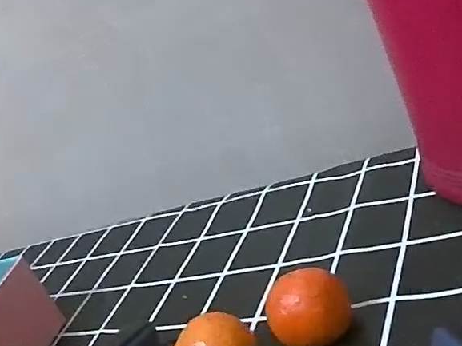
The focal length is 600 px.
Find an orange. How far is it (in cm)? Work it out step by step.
Position in the image: (307, 306)
Endpoints: (268, 320), (349, 297)
Apparent size = √((349 - 268)² + (320 - 297)²) = 84 px
Actual size ≈ 3.8 cm
Distance = focal length · actual size / apparent size = 600 · 3.8 / 84 = 27.1 cm
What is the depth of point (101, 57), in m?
0.481
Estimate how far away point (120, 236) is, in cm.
48.7
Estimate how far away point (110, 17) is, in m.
0.459
